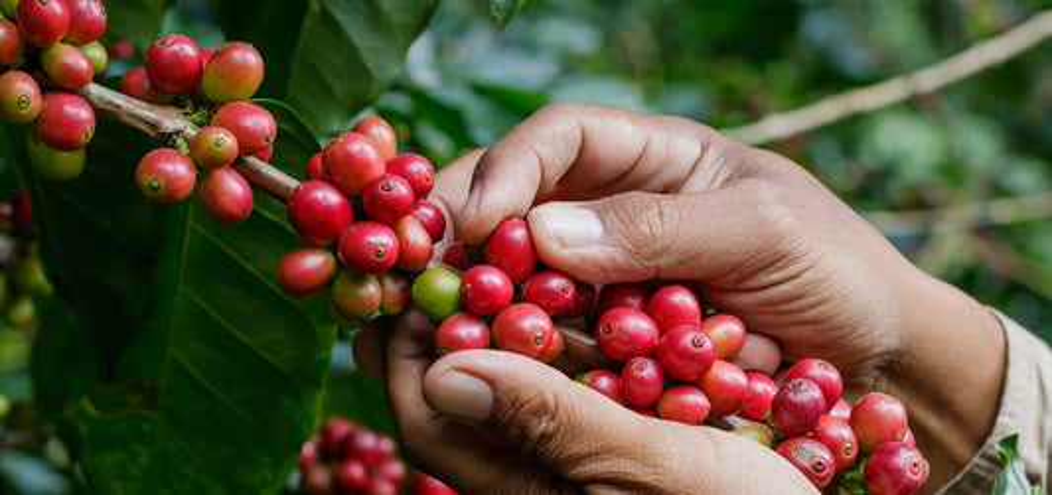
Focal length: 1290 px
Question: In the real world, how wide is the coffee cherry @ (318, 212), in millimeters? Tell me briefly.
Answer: Just about 13 millimeters.

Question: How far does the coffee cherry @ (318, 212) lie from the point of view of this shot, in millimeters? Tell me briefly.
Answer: Approximately 275 millimeters.

